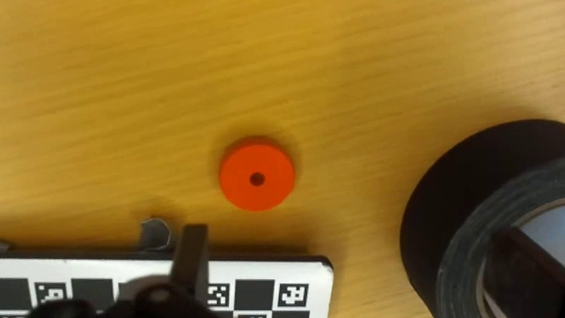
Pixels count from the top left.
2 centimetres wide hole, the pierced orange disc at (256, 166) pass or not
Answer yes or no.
no

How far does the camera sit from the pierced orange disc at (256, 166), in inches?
approximately 9.7 inches

